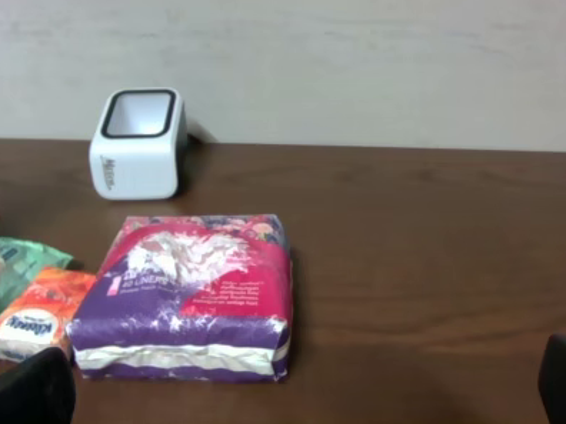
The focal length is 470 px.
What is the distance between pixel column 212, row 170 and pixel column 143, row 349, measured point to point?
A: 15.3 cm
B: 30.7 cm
B
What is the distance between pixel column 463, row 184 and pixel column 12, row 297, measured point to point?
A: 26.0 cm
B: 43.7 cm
B
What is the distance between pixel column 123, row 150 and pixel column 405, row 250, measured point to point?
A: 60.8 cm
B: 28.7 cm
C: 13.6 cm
B
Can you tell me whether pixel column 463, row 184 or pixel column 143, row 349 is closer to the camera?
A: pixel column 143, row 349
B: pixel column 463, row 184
A
